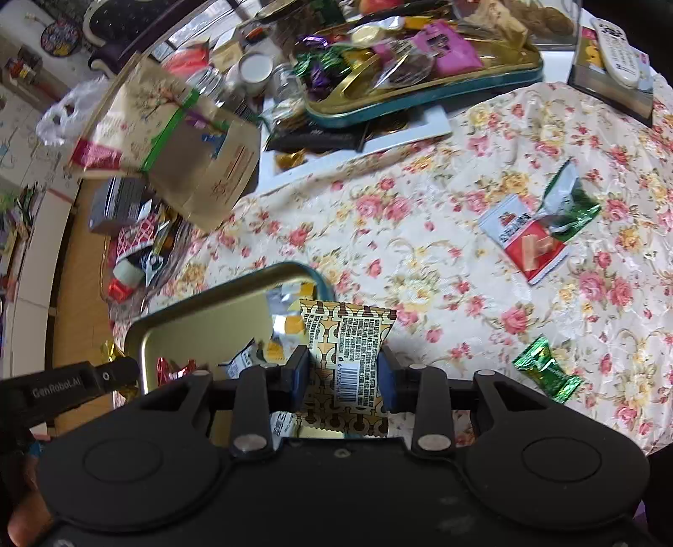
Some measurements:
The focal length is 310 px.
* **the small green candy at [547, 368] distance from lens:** 19.5 centimeters
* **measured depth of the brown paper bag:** 31.0 centimeters
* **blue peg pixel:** not found
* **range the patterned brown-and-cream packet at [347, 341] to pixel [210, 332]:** 25.4 centimeters
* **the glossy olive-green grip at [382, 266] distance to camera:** not visible
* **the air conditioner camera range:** not in the image
